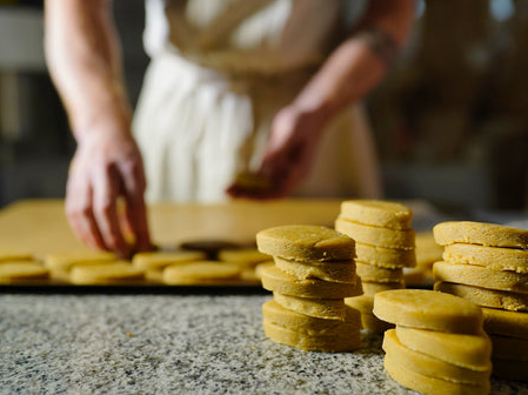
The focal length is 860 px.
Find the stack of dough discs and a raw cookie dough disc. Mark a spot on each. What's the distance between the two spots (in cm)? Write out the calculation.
Stack of dough discs: at (496, 289), depth ≈ 53.5 cm
Raw cookie dough disc: at (428, 310), depth ≈ 50.8 cm
Gap across the image ≈ 4.9 cm
Depth gap = 53.5 − 50.8 = 2.7 cm
Distance = √(gap across the image² + depth gap²) = √(4.9² + 2.7²) = 5.6 cm
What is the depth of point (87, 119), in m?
0.795
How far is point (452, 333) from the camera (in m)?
0.507
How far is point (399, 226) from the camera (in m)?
0.571
